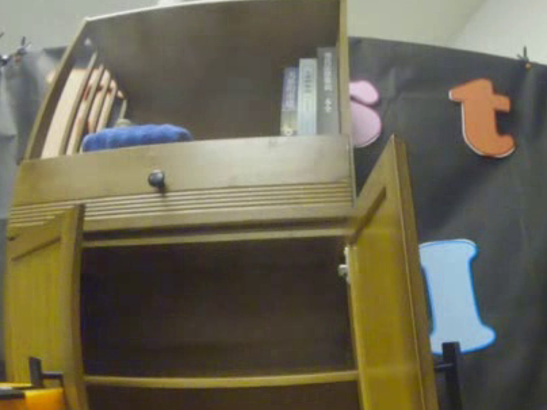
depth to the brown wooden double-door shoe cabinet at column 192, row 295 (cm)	91.9
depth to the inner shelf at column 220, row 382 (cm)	53.4
